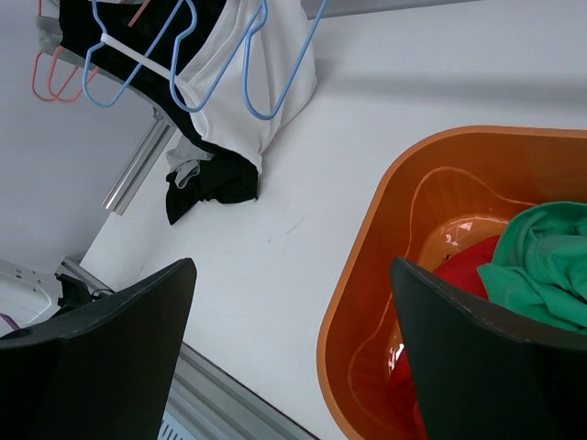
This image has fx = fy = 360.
Relative to the green garment seen at (535, 277), the gripper is on the left.
In the image, the sideways direction toward the orange basket seen at (451, 192) for the gripper is right.
Toward the green garment seen at (535, 277), the orange basket seen at (451, 192) must move in the image in this vertical direction: down.
For the red garment seen at (457, 270) to be centred across the width of the image, it must move to the left.
the on-screen vertical direction for getting the orange basket seen at (451, 192) to the red garment seen at (457, 270) is down
